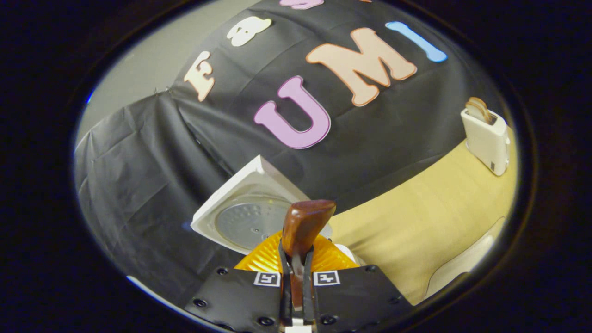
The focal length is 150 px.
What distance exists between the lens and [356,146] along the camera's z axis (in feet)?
1.79

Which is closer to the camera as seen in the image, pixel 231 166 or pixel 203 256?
pixel 203 256

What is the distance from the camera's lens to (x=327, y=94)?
46.6 centimetres

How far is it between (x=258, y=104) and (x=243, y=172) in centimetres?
49.6

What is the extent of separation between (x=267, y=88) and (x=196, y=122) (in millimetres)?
506

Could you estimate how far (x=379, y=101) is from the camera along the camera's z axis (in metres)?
0.42

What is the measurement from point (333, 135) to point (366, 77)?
0.976 ft

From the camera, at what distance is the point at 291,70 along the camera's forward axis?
1.446 feet

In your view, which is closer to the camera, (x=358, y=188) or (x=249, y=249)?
(x=249, y=249)

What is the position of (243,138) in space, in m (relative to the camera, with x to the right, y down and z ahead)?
(-0.249, -0.172, 0.664)

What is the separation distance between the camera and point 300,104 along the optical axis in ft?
1.70

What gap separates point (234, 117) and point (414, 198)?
2.727 feet

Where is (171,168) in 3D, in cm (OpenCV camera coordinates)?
(-68.7, -1.2, 60.6)

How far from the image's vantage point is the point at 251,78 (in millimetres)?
492

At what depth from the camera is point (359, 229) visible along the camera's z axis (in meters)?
0.45

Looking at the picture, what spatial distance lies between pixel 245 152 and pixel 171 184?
17.94 inches

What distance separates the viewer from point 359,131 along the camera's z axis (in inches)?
20.14

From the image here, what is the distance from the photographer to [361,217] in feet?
1.62

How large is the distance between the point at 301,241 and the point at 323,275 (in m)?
0.03

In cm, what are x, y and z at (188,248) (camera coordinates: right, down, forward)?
(-49.0, 40.6, 45.2)

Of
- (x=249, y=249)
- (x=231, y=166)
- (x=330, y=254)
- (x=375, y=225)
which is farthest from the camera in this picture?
(x=231, y=166)

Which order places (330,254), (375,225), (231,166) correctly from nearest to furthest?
(330,254) < (375,225) < (231,166)

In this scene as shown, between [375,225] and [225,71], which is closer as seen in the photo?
[375,225]
